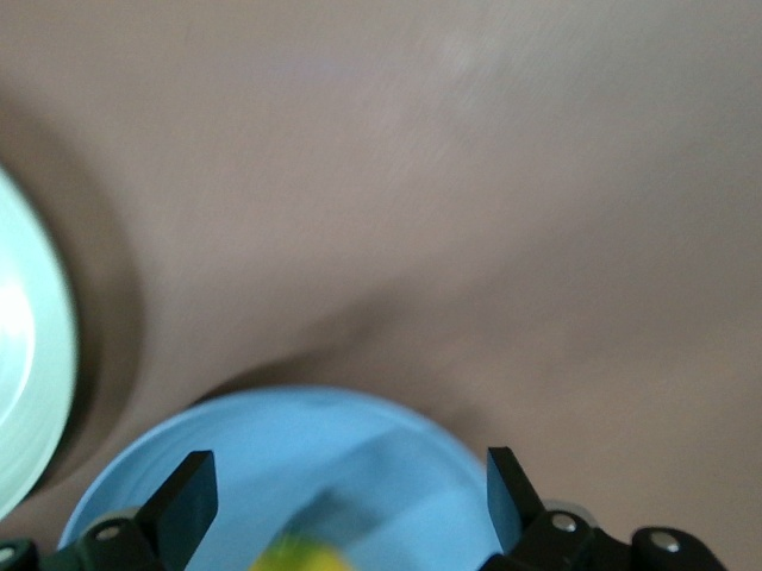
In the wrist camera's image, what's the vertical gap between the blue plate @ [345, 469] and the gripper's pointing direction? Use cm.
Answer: Down: 2.9 centimetres
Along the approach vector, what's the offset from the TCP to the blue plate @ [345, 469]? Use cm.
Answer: 4.4 centimetres
